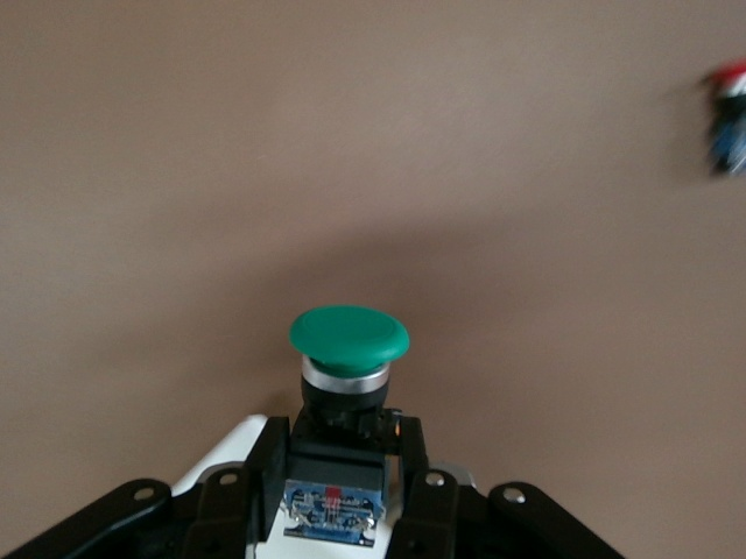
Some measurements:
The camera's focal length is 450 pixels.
### Pushing the screw at pixel (514, 495) in a straight line until it touches the green button at pixel (351, 340): which way does the screw at pixel (514, 495) travel in the camera's view, right or left?
A. right
B. left
B

### Someone named the side of the screw at pixel (514, 495) that the green button at pixel (351, 340) is on and got it wrong. Which side did they name, left or right?
A. right
B. left
A

